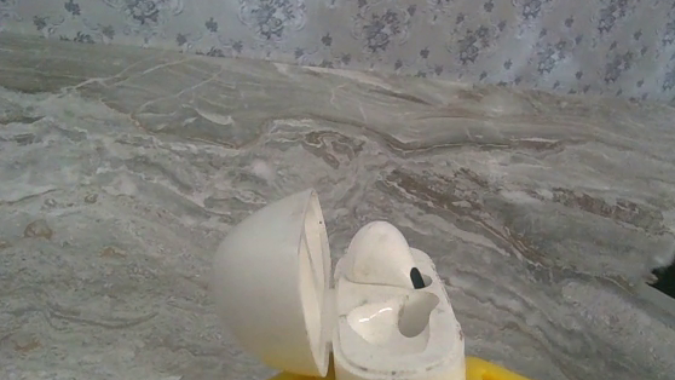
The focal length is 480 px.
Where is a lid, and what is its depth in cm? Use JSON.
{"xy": [272, 260], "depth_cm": 6.7}
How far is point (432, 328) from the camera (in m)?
0.07
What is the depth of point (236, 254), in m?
0.07
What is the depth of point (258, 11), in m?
0.45
